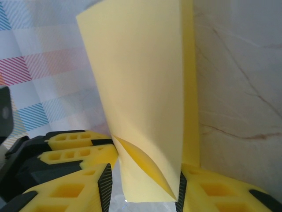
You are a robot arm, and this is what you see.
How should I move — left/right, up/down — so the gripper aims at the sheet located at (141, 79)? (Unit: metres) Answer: left by 0.000 metres / up by 0.042 metres
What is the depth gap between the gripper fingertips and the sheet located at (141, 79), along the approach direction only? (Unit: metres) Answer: 0.029 metres
